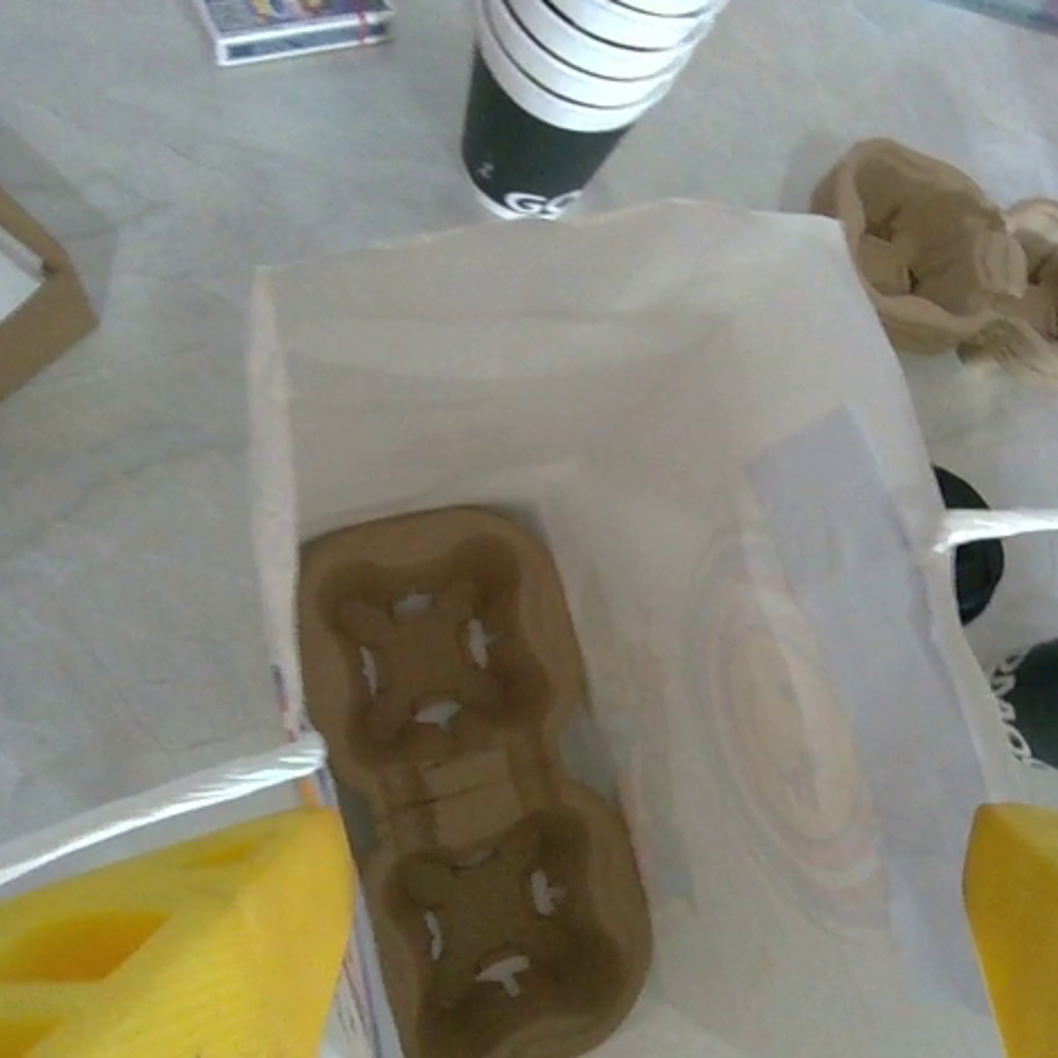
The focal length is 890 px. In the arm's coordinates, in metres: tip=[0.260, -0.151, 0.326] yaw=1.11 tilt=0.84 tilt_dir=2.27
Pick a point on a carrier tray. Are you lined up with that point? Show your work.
Carrier tray: at (473, 791)
Going straight down, the gripper lands at: (365, 812)
Gap right in the image ≈ 0.041 m
Gap up in the image ≈ 0.008 m
Image right, in the arm's axes = (cos(yaw), sin(yaw)) = (cos(1.11), sin(1.11)) = (0.445, 0.896)
Image up, in the arm's axes = (-sin(yaw), cos(yaw)) = (-0.896, 0.445)
Move = gap right · image right + gap up · image up = 0.041 · (0.445, 0.896) + 0.008 · (-0.896, 0.445) = (0.011, 0.040) m
New position = tip + move = (0.260, -0.151) + (0.011, 0.040) = (0.271, -0.111) m
Distance to move = √(0.011² + 0.040²) = 0.041 m
Lined up (within 0.02 m)? 0.041 ≥ 0.02, so no
